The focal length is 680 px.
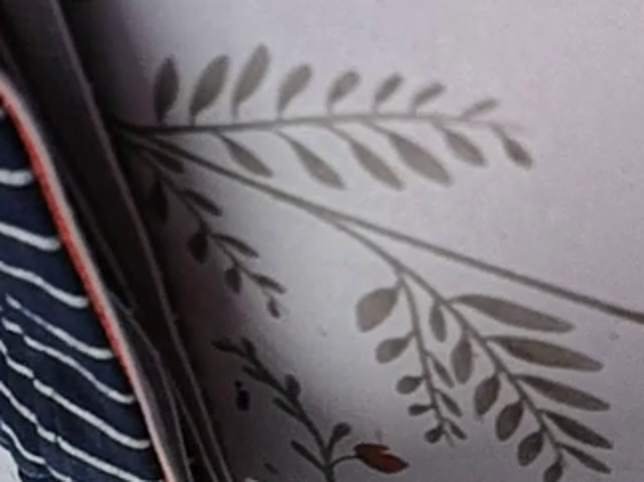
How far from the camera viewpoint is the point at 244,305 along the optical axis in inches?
2.93

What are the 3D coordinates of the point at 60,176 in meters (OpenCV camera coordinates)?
(-0.025, -0.006, 0.062)

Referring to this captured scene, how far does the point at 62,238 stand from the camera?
0.065 m

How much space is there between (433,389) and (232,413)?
1.39 inches

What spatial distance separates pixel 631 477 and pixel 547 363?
0.016 metres

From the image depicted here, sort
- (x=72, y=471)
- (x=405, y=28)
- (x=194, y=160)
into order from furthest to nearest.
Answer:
(x=72, y=471) > (x=194, y=160) > (x=405, y=28)

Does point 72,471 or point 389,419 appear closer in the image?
point 389,419

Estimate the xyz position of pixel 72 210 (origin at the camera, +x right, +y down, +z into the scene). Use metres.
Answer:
(-0.024, -0.003, 0.064)

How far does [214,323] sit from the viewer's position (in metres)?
0.080

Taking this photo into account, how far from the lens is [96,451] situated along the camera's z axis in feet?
0.297

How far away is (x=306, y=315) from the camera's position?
7.0 cm

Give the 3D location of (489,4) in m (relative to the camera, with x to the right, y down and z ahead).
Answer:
(0.011, -0.015, 0.041)

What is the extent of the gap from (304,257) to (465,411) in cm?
2.2

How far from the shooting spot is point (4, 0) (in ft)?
0.197

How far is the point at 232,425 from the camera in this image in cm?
9.3

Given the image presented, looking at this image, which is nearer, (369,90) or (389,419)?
(369,90)

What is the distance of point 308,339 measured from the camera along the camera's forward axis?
72mm

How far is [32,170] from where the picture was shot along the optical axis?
60 millimetres

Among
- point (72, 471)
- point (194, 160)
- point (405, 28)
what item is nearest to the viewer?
point (405, 28)

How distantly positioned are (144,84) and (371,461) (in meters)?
0.050

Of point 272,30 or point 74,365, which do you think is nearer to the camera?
point 272,30

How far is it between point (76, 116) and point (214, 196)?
16 millimetres
